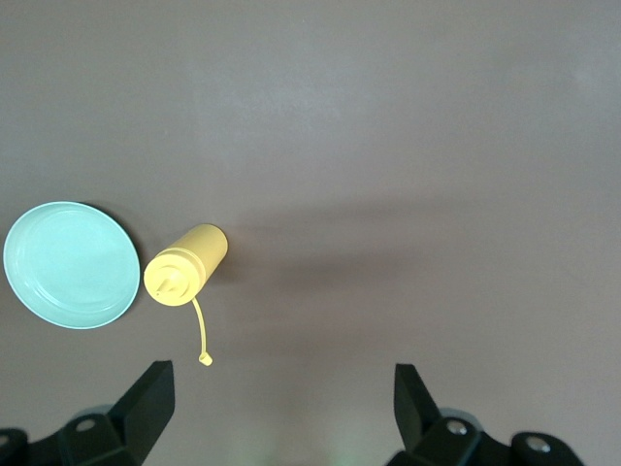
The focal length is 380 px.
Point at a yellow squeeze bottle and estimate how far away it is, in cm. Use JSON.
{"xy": [179, 271], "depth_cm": 41.0}
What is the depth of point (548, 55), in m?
0.524
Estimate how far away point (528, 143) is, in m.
0.552
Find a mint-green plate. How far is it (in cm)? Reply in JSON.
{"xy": [72, 267], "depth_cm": 57.5}
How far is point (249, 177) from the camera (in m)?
0.555
